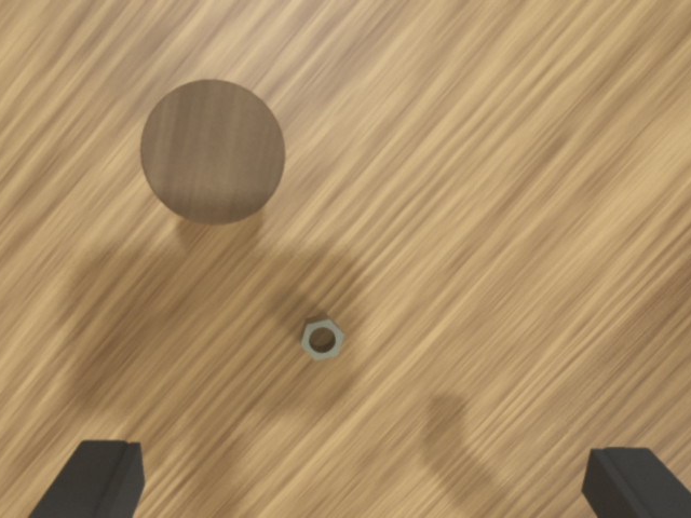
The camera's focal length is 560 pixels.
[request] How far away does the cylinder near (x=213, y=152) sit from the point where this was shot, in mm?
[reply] Close to 95 millimeters.
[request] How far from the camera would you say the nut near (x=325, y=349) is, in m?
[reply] It's about 0.185 meters away.
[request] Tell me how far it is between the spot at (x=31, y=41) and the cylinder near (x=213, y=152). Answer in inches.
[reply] It's about 4.0 inches.
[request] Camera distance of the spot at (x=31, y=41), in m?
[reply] Roughly 0.156 meters.
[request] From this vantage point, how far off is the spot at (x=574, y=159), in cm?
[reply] It's 18.9 centimeters away.
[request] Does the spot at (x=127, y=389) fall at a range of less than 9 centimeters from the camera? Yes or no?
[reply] No
